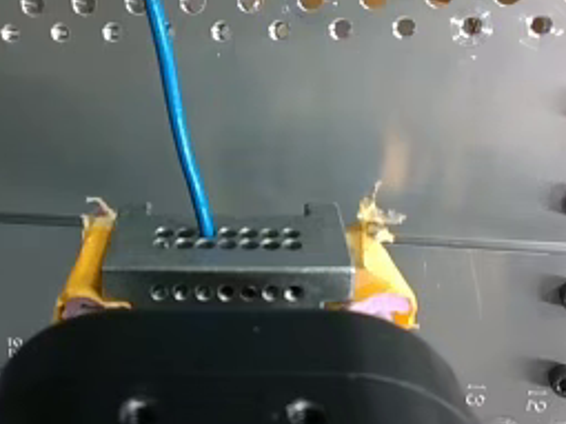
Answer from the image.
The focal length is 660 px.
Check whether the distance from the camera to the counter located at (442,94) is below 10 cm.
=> no
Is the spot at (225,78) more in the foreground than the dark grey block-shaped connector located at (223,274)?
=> no
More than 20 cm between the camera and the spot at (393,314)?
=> no
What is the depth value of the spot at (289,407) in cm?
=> about 7.4 cm
